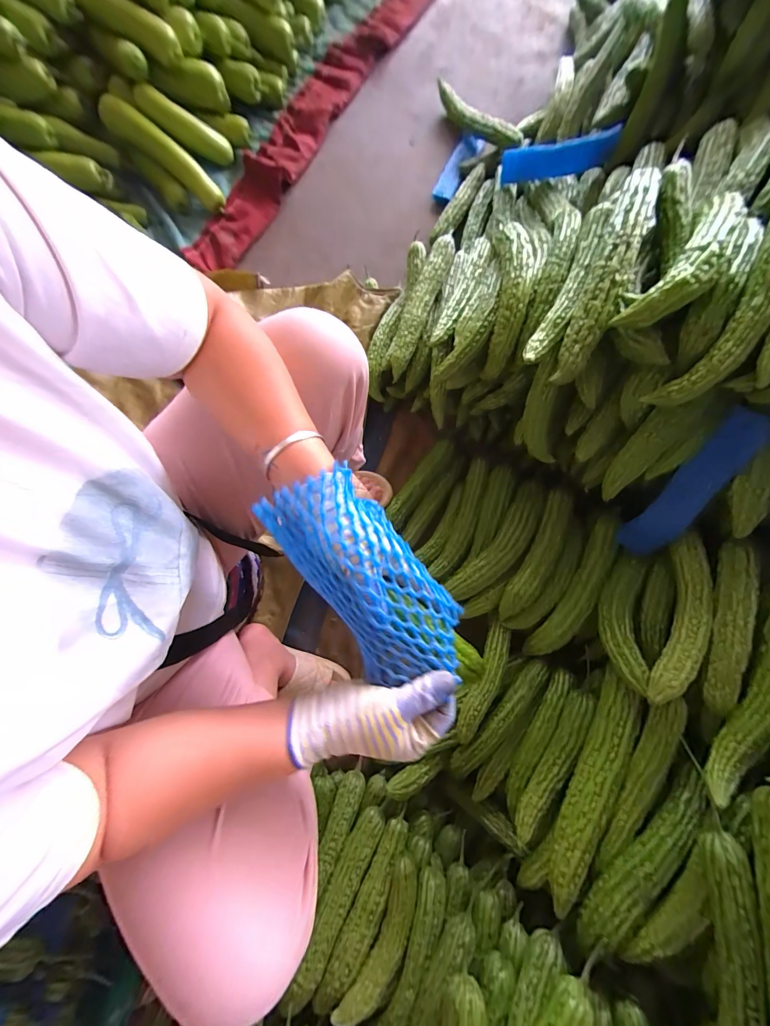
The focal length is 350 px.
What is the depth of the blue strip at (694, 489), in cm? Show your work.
Edges: (763, 414), (630, 553)
True size ~ 26.8 cm
Size in pixels = sqrt((763 - 630)**2 + (553 - 414)**2) = 192 px
Distance = focal length * true size / size in pixels = 350 * 26.8 / 192 = 48.9 cm
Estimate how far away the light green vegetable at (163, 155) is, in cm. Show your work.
Edges: (98, 101), (225, 202)
True size ~ 38.2 cm
Size in pixels = sqrt((225 - 98)**2 + (202 - 101)**2) = 162 px
Distance = focal length * true size / size in pixels = 350 * 38.2 / 162 = 82.5 cm
